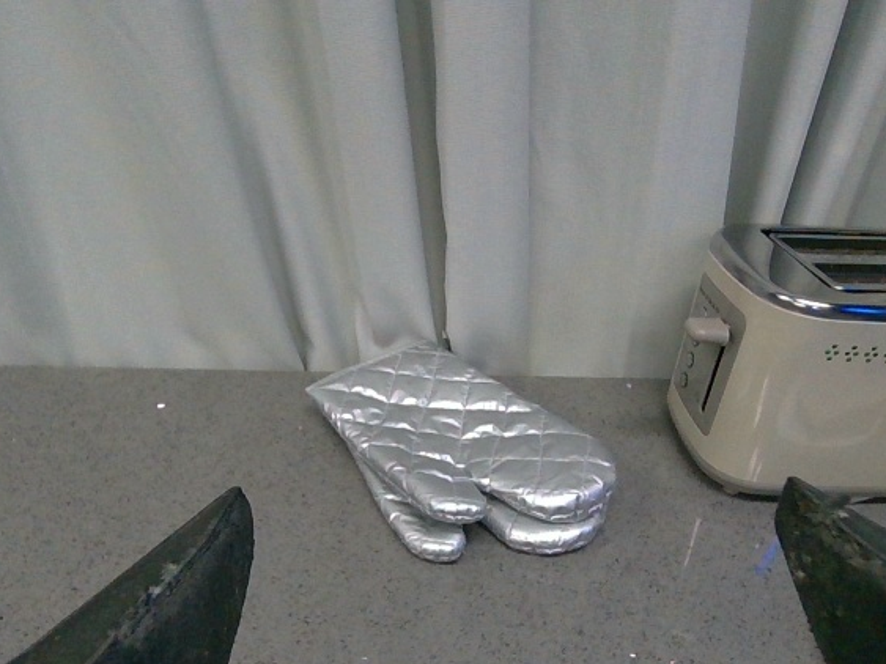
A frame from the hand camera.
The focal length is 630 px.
- The gripper needs to line up with the toaster; what side-to-side move does that take? Roughly is fine.
- right 10 in
- How far must you still advance to be level with the toaster? Roughly is fine.
- around 12 in
